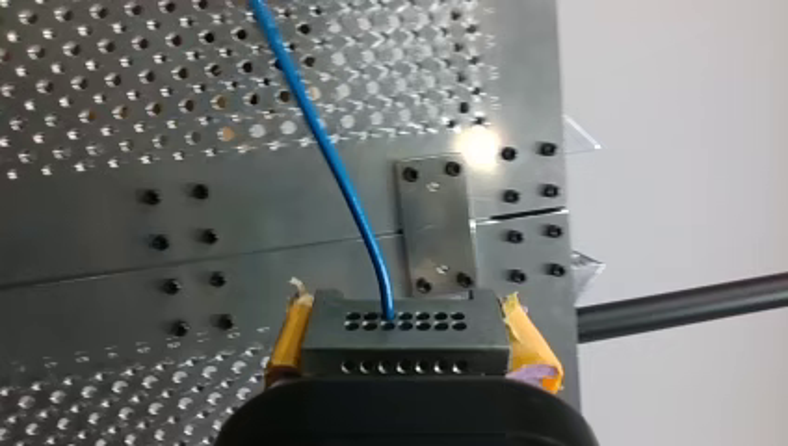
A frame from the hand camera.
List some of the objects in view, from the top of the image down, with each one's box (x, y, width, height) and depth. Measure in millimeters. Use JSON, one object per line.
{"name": "clear plastic piece", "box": [563, 115, 39, 39], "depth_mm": 421}
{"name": "metal bracket plate", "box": [396, 154, 80, 141], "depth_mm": 388}
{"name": "clear plastic piece", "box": [572, 251, 34, 50], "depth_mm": 443}
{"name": "black metal pole", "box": [578, 273, 210, 69], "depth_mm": 475}

